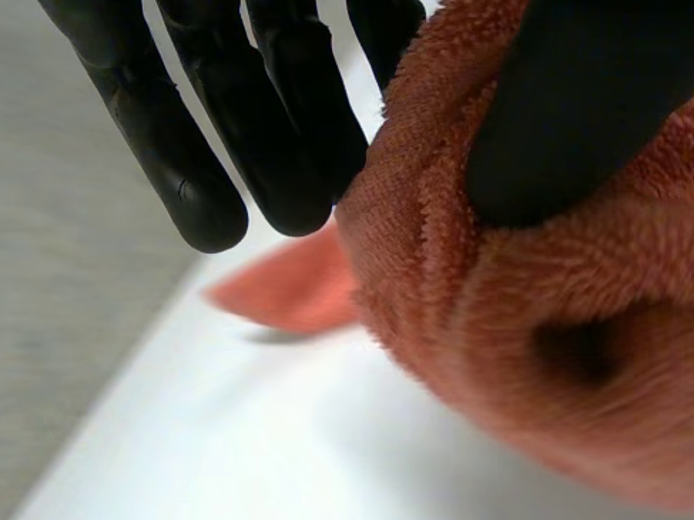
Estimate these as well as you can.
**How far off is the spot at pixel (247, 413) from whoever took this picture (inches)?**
15.5 inches, roughly.

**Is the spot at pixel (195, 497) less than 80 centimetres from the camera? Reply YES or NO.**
YES

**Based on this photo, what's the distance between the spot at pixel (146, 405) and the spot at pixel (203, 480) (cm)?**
It's about 18.9 centimetres.

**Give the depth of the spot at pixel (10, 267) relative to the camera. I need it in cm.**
It's about 61.6 centimetres away.

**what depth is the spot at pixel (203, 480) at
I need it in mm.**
It's roughly 382 millimetres from the lens.

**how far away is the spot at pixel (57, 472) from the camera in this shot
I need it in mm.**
619 millimetres or so.

